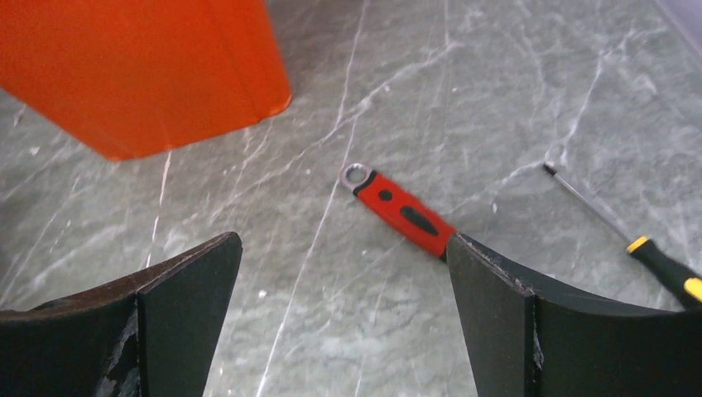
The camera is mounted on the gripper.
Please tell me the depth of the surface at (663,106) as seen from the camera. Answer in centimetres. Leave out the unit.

37.0

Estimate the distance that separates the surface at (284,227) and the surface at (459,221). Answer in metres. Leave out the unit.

0.166

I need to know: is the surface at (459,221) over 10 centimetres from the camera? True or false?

True.

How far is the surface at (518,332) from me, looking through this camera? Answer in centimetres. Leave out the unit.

8.5

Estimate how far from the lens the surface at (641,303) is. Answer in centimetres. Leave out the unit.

28.3

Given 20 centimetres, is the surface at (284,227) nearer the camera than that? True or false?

False.

